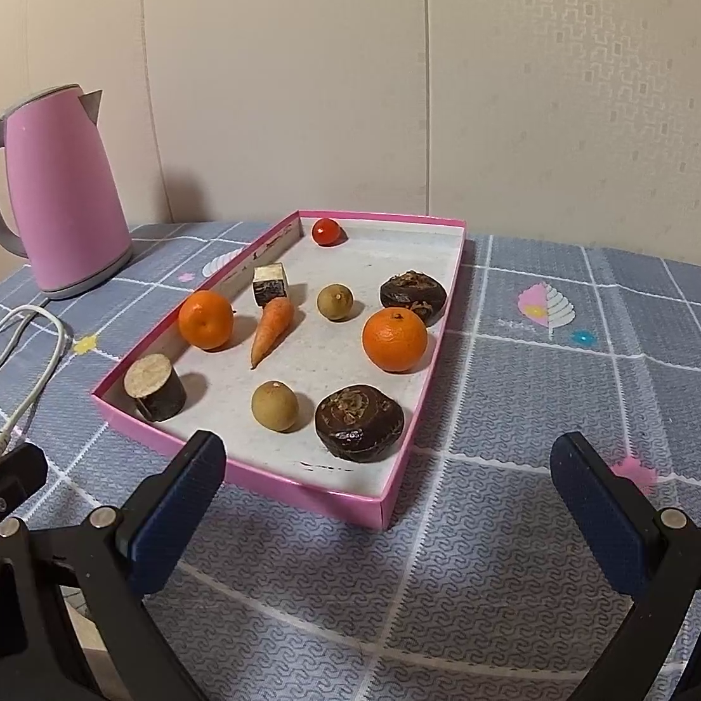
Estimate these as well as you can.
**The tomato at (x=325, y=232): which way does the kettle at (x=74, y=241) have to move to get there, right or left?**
right

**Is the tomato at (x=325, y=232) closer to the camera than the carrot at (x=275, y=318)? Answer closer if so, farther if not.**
farther

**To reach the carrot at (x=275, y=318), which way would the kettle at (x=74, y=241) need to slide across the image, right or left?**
right

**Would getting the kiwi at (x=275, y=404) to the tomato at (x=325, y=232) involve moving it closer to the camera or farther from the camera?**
farther

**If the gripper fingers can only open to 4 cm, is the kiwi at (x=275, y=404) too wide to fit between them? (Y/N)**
N

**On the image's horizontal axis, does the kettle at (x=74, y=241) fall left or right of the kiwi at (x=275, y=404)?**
left

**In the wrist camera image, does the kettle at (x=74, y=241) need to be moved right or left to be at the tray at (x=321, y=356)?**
right

